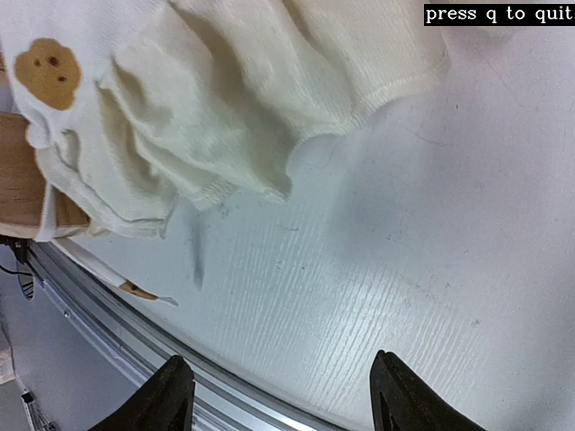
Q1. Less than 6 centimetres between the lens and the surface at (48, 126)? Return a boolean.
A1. False

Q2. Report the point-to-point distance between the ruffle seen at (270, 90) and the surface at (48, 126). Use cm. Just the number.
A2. 11.4

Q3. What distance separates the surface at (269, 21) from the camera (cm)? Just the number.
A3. 10.2

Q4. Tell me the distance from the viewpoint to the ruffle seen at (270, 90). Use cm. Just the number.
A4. 12.3

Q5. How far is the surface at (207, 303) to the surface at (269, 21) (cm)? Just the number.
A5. 23.0

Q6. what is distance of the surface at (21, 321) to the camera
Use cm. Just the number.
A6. 46.9

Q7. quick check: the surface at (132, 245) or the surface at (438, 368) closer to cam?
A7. surface at (438, 368)

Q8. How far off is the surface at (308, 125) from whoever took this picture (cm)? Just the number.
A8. 14.3

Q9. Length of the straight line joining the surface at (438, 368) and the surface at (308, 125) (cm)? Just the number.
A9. 18.9

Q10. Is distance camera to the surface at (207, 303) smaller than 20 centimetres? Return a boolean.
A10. False

